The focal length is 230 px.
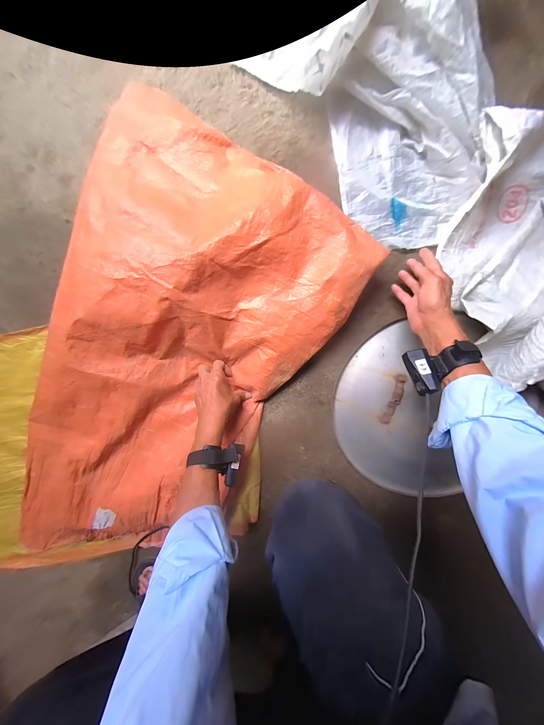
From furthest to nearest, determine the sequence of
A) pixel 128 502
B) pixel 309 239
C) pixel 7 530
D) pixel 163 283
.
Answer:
pixel 7 530, pixel 128 502, pixel 309 239, pixel 163 283

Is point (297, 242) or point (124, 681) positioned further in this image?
point (297, 242)

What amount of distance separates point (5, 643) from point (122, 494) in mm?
684

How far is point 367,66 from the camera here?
15.79 inches

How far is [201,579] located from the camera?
10.70 inches

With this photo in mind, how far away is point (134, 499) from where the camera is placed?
0.505 m

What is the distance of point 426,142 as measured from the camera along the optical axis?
1.431 feet

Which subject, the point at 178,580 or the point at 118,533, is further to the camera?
the point at 118,533

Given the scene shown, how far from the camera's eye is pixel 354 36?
0.363 meters

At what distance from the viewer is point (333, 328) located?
44.7 cm

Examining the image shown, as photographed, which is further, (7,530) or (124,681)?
(7,530)

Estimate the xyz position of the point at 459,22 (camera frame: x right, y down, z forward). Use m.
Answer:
(0.297, -0.538, 0.363)

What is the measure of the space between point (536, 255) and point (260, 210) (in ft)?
1.874

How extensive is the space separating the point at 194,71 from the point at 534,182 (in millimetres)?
691

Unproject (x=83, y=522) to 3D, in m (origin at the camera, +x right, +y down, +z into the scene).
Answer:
(-0.413, 0.352, 0.503)

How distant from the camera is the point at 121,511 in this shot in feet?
1.664

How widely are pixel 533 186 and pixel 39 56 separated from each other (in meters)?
0.956

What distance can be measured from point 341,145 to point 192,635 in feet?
2.452

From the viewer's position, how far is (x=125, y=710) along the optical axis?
18.6 centimetres

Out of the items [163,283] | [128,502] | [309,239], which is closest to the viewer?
[163,283]

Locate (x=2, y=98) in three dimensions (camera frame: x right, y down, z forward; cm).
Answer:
(-49.0, -47.9, 41.6)

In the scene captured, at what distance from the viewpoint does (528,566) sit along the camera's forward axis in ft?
0.636

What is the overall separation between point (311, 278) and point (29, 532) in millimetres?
787
